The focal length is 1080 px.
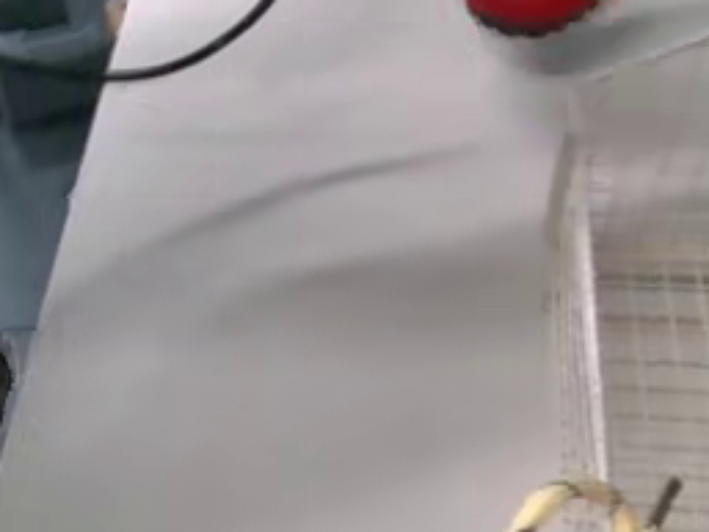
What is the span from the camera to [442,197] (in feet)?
1.517

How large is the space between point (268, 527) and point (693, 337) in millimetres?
177

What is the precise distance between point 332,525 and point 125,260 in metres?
0.152

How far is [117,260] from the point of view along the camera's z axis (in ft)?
1.466

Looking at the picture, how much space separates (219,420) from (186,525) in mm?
44

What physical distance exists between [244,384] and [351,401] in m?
0.042

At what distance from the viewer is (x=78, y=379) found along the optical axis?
408 millimetres

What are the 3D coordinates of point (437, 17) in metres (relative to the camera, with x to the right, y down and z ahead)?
(0.040, -0.123, 0.539)

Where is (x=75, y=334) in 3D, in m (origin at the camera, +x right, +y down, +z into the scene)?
(-0.112, 0.027, 0.423)

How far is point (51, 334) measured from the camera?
16.65 inches

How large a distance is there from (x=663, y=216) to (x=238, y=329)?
0.170m

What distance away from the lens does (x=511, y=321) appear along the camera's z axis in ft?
1.373

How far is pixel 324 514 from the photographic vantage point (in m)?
0.366

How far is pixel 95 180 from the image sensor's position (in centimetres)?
47.6

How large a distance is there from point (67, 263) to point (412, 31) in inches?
8.09

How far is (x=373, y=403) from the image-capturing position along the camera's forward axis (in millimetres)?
396

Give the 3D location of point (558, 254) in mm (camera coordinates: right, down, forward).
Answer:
(82, -4, 438)

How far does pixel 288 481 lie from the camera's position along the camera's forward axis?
376mm
